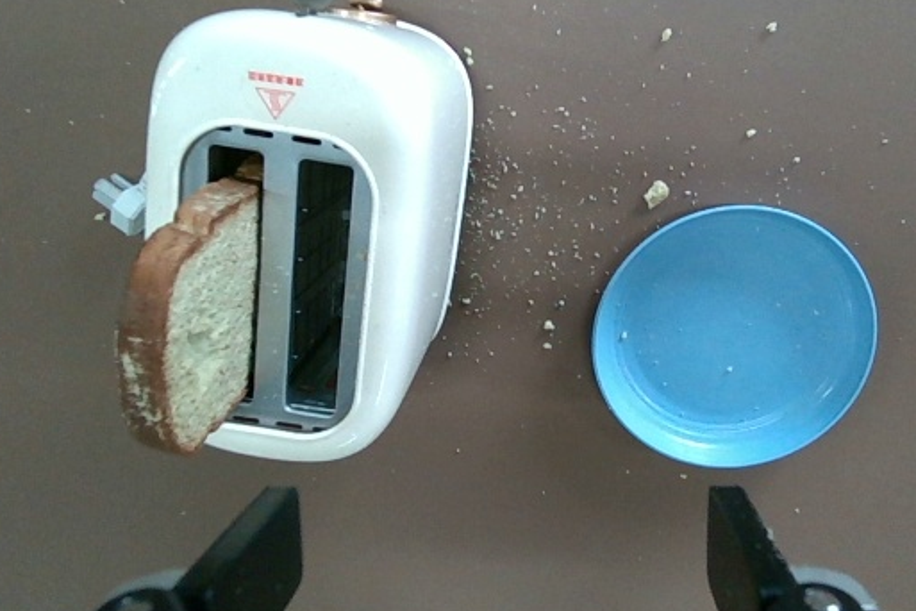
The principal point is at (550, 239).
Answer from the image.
Question: Determine where the bread lies with respect to the gripper's fingertips, reporting x, y, z in cm with camera axes x right, y forward, z up.
Answer: (-13.3, 10.5, 2.6)

Question: Locate the white toaster relative to the gripper fingertips. Express the answer as x, y, z in cm on the camera axes x right, y forward, z up.
Answer: (-7.5, 13.5, 12.3)

